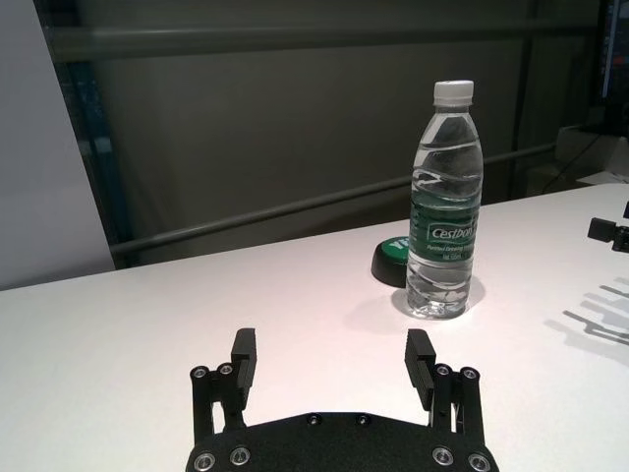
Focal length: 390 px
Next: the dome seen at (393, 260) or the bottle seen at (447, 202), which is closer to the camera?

bottle

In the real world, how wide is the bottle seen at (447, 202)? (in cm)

6.4

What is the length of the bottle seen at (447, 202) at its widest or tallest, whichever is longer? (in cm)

23.6

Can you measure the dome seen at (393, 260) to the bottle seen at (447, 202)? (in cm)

13.0

